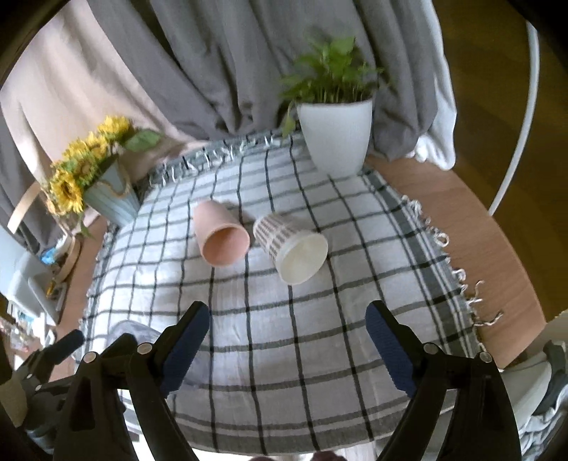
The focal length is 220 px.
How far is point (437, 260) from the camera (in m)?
0.266
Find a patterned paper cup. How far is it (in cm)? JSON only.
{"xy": [298, 251], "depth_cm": 26.2}
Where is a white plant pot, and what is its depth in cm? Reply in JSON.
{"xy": [336, 132], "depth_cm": 32.9}
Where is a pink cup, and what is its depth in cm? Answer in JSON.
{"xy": [223, 240], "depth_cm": 33.5}
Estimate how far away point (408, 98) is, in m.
0.302
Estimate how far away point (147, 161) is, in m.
0.495
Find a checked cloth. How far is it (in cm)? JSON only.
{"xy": [287, 372], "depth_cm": 22.4}
